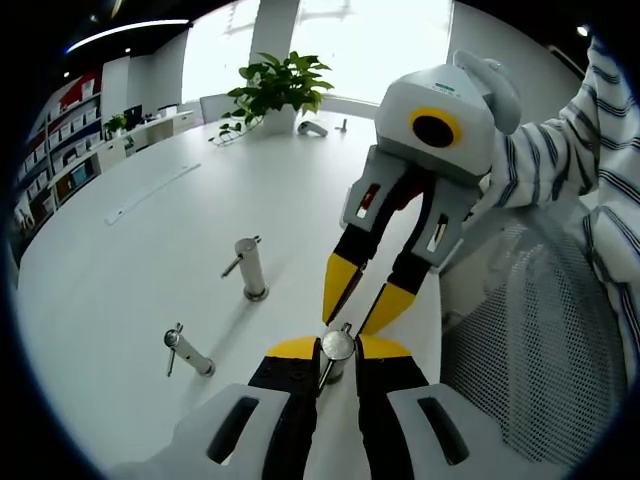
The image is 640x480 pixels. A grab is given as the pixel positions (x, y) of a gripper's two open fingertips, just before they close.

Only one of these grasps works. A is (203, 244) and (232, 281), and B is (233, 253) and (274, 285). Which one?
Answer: B

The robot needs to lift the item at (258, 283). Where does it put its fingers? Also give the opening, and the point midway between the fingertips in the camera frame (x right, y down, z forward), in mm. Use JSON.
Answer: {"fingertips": [[223, 262], [271, 287]], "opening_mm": 57, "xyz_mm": [-80, 27, 179]}

